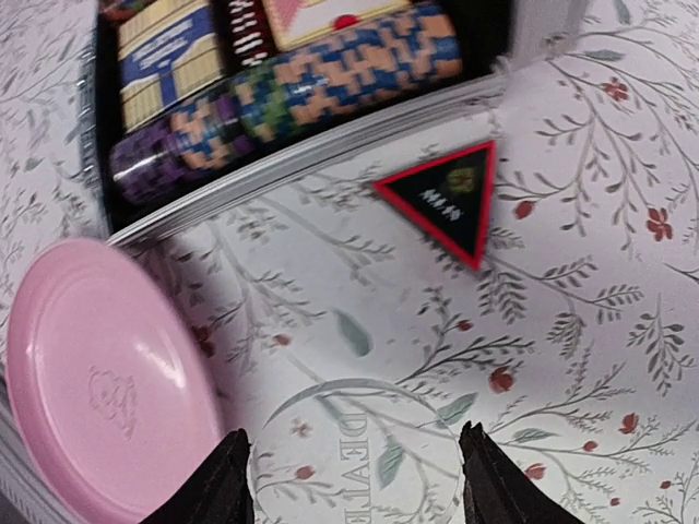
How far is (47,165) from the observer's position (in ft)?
0.715

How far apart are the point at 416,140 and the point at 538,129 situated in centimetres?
6.2

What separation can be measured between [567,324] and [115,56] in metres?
0.298

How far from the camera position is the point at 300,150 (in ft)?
0.491

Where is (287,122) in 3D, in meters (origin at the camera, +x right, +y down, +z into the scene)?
(-0.026, -0.057, 0.146)

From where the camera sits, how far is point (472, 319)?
16.2 centimetres

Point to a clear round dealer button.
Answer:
[365,453]

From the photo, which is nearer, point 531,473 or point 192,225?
point 531,473

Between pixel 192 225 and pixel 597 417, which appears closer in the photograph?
pixel 597 417

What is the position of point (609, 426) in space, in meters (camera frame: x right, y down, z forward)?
(0.132, 0.085, 0.145)

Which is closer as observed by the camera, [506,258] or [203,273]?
[506,258]

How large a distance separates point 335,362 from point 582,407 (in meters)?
0.125

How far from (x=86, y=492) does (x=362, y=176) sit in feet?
0.943

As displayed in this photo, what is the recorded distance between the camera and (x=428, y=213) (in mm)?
158

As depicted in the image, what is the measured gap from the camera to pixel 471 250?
0.504ft

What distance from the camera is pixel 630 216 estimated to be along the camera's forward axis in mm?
149

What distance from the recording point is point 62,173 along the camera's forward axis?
0.213 meters

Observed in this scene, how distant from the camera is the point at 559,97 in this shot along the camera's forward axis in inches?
6.23
